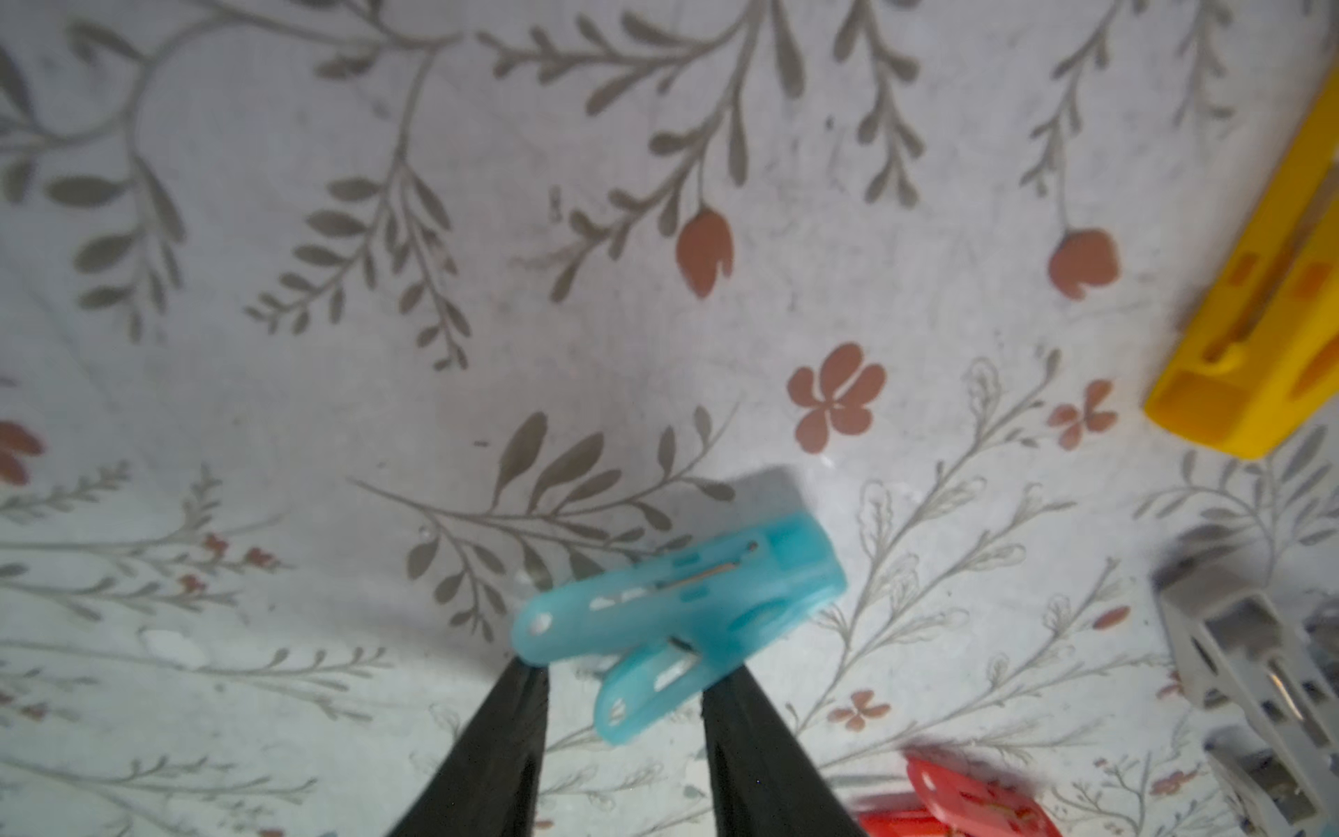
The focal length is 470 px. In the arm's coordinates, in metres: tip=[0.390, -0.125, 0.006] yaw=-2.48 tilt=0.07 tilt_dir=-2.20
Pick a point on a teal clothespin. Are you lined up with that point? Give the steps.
Teal clothespin: at (672, 601)
Spot straight below the gripper: (637, 678)
Gap right in the image ~ 0.007 m
Gap up in the image ~ 0.021 m
Image right, in the arm's axes = (cos(yaw), sin(yaw)) = (cos(-2.48), sin(-2.48)) = (-0.789, -0.614)
Image up, in the arm's axes = (-sin(yaw), cos(yaw)) = (0.614, -0.789)
Move = gap right * image right + gap up * image up = 0.007 * (-0.789, -0.614) + 0.021 * (0.614, -0.789) = (0.007, -0.021) m
New position = tip + move = (0.390, -0.125) + (0.007, -0.021) = (0.397, -0.146) m
Distance to move = sqrt(0.007**2 + (-0.021)**2) = 0.022 m
Lined up (within 0.02 m)? 0.022 >= 0.02, so no
